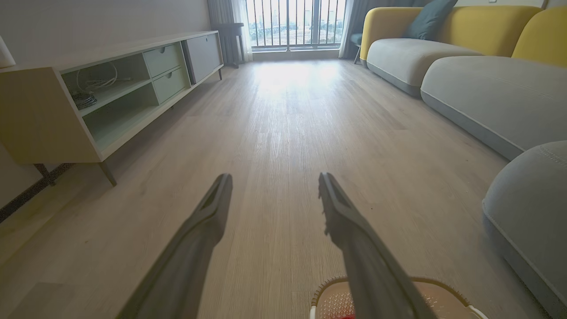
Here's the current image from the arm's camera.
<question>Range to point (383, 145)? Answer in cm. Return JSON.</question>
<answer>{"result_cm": 114.4}</answer>
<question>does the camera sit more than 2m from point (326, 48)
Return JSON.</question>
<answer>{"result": true}</answer>
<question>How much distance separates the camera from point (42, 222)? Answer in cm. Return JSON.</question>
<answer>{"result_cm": 79.6}</answer>
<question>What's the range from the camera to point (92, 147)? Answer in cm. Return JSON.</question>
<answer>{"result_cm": 80.6}</answer>
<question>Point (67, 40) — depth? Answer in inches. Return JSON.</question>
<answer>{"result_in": 40.2}</answer>
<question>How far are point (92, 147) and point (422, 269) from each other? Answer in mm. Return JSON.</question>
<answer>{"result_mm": 1175}</answer>
